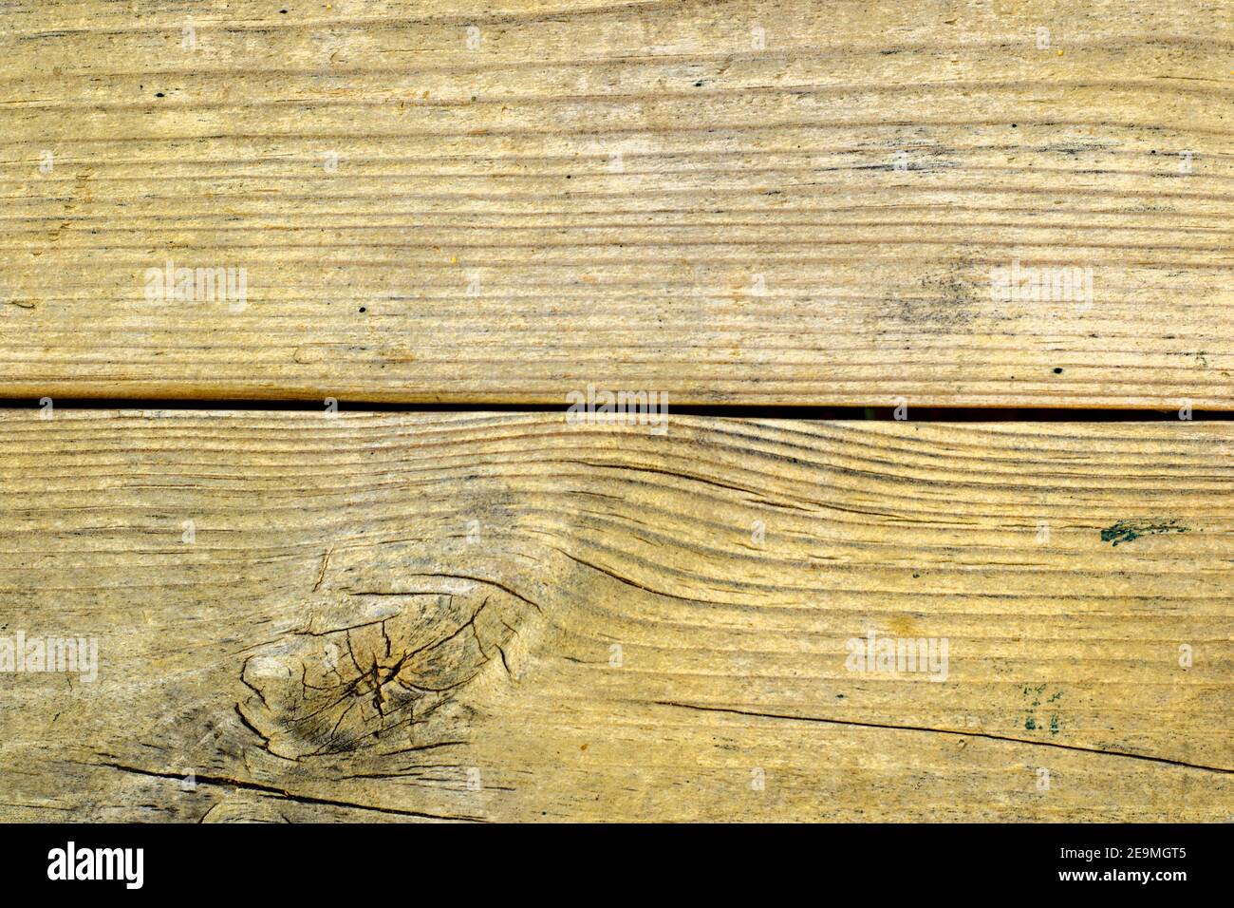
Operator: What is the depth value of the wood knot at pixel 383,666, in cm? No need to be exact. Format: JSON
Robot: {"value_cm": 19}
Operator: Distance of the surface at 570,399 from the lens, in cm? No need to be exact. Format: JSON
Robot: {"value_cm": 19}
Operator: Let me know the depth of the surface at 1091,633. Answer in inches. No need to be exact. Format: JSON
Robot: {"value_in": 7}
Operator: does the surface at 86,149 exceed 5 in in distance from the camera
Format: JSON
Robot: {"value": true}
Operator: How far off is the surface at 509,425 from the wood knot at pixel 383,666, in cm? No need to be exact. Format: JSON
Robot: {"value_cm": 5}
